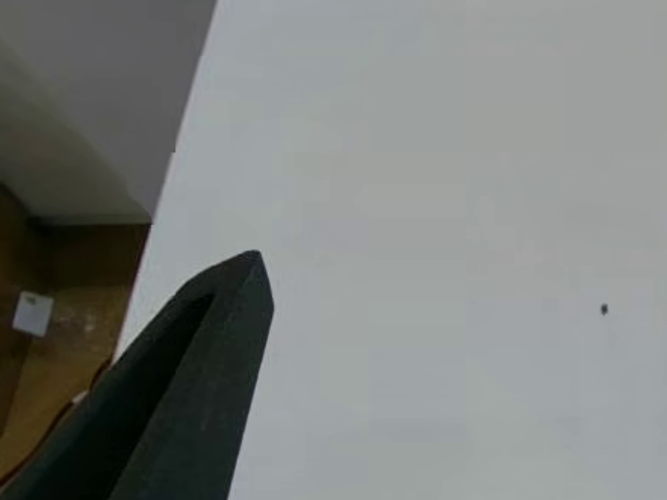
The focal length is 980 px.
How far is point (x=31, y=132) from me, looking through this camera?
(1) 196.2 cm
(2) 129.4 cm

(2) 129.4 cm

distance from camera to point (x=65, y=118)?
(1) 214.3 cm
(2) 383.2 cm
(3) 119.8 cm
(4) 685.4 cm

(3) 119.8 cm

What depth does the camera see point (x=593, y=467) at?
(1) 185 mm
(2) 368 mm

(2) 368 mm

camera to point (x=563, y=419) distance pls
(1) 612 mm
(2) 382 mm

(2) 382 mm

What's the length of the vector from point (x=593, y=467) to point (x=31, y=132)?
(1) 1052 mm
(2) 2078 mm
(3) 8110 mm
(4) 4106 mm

(1) 1052 mm

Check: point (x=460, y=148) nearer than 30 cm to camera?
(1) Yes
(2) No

(2) No

